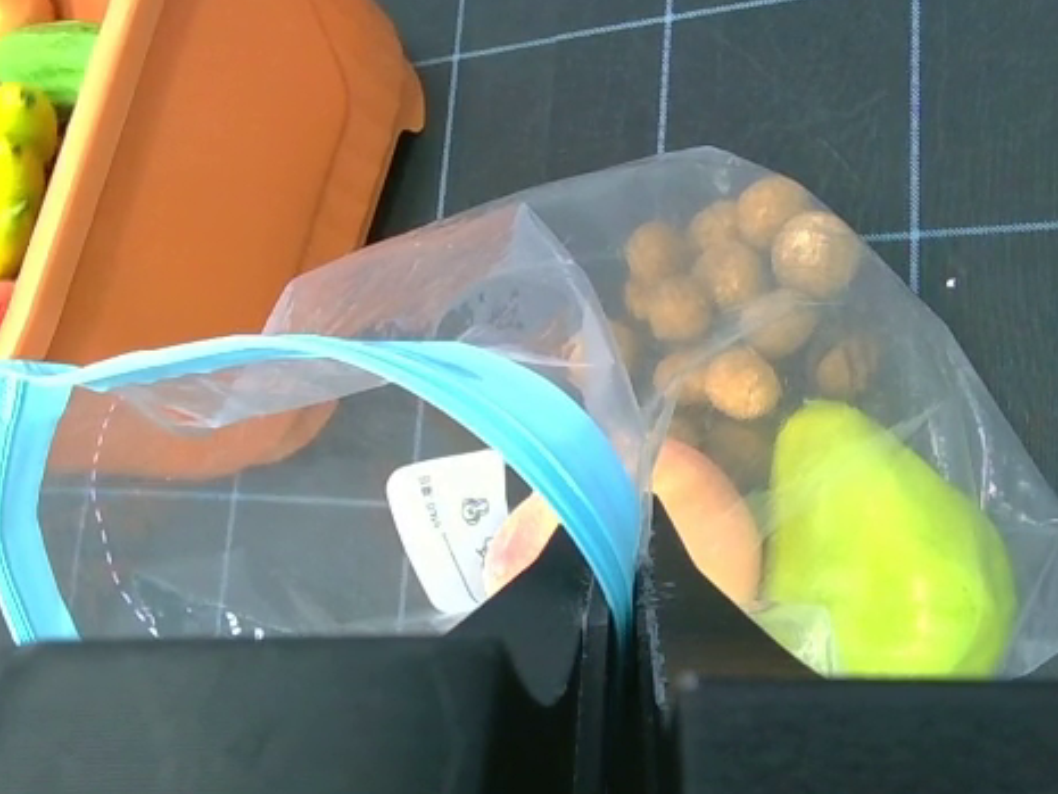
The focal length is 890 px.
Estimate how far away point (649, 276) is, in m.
0.345
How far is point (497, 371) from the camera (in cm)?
11.2
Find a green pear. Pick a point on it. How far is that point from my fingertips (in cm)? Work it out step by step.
Where the fingertips would meet: pixel (616, 516), depth ~ 14.9 cm
Green pear: pixel (881, 544), depth ~ 27.2 cm
Ahead = object depth - fingertip depth = 27.2 - 14.9 = 12.3 cm
Right of the fingertips ~ 7.9 cm
Down from the fingertips ~ 2.4 cm
Total distance = sqrt(ahead**2 + right**2 + down**2) = sqrt(12.3**2 + 7.9**2 + 2.4**2) = 14.8 cm
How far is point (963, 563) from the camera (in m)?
0.272
